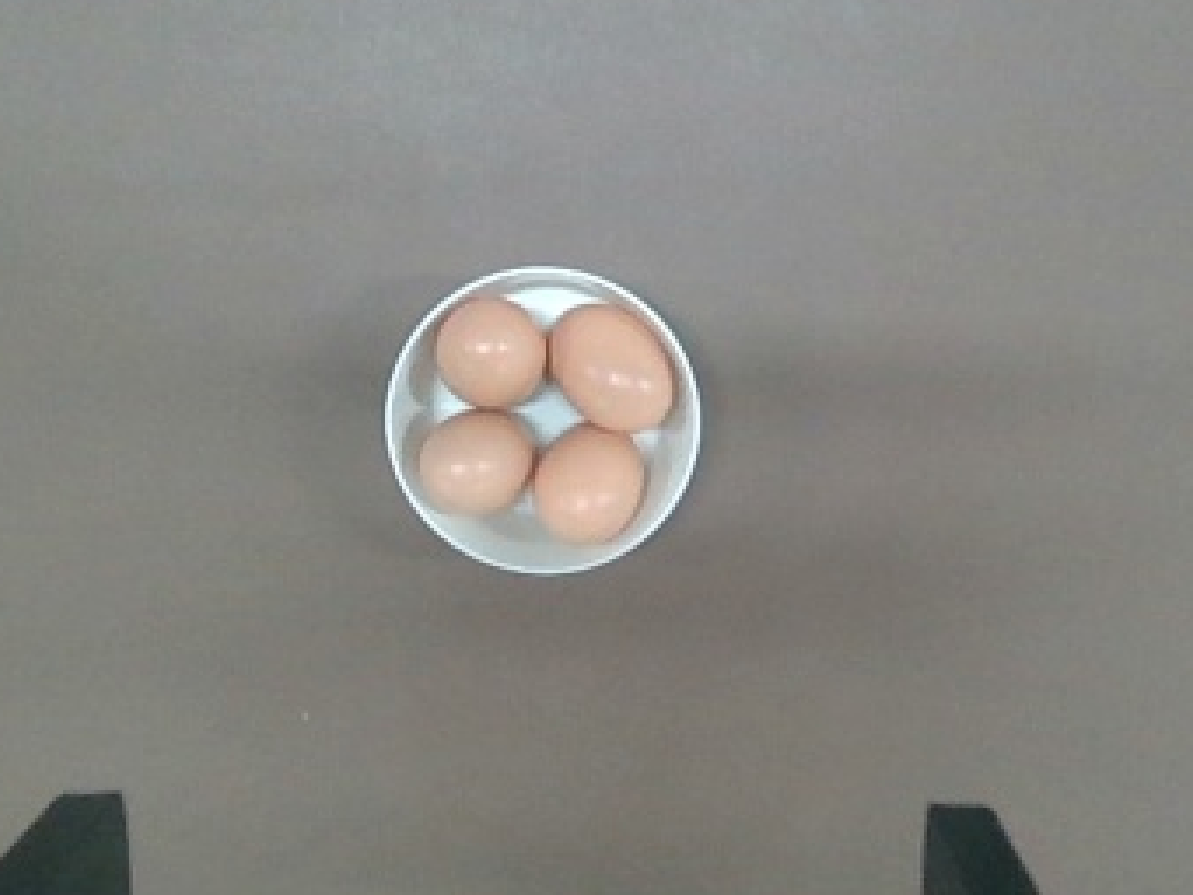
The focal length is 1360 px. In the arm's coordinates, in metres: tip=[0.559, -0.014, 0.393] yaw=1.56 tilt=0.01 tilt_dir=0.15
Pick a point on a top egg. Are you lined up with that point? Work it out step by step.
Top egg: pixel (491, 354)
Going straight down, the gripper lands at: (589, 384)
Offset right in the image: about -0.035 m
Offset up in the image: about 0.014 m
Image right, in the arm's axes = (cos(yaw), sin(yaw)) = (cos(1.56), sin(1.56)) = (0.011, 1.000)
Image up, in the arm's axes = (-sin(yaw), cos(yaw)) = (-1.000, 0.011)
Move = offset right * image right + offset up * image up = -0.035 * (0.011, 1.000) + 0.014 * (-1.000, 0.011) = (-0.014, -0.035) m
Target = tip + move = (0.559, -0.014) + (-0.014, -0.035) = (0.545, -0.049) m
Length of the move = sqrt((-0.014)^2 + (-0.035)^2) = 0.038 m
Lined up (within 0.02 m)? 0.038 >= 0.02, so no
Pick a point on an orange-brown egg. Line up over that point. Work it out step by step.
Orange-brown egg: pixel (474, 459)
Going straight down, the gripper lands at: (589, 384)
Offset right in the image: about -0.044 m
Offset up in the image: about -0.027 m
Image right, in the arm's axes = (cos(yaw), sin(yaw)) = (cos(1.56), sin(1.56)) = (0.011, 1.000)
Image up, in the arm's axes = (-sin(yaw), cos(yaw)) = (-1.000, 0.011)
Move = offset right * image right + offset up * image up = -0.044 * (0.011, 1.000) + (-0.027) * (-1.000, 0.011) = (0.027, -0.044) m
Target = tip + move = (0.559, -0.014) + (0.027, -0.044) = (0.586, -0.058) m
Length of the move = sqrt(0.027^2 + (-0.044)^2) = 0.052 m
Lined up before moving (within 0.02 m)? 0.052 >= 0.02, so no
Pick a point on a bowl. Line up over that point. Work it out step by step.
Bowl: pixel (505, 540)
Going straight down, the gripper lands at: (589, 384)
Offset right in the image: about -0.032 m
Offset up in the image: about -0.061 m
Image right, in the arm's axes = (cos(yaw), sin(yaw)) = (cos(1.56), sin(1.56)) = (0.011, 1.000)
Image up, in the arm's axes = (-sin(yaw), cos(yaw)) = (-1.000, 0.011)
Move = offset right * image right + offset up * image up = -0.032 * (0.011, 1.000) + (-0.061) * (-1.000, 0.011) = (0.061, -0.033) m
Target = tip + move = (0.559, -0.014) + (0.061, -0.033) = (0.620, -0.047) m
Length of the move = sqrt(0.061^2 + (-0.033)^2) = 0.069 m
Lined up before moving (within 0.02 m)? 0.069 >= 0.02, so no
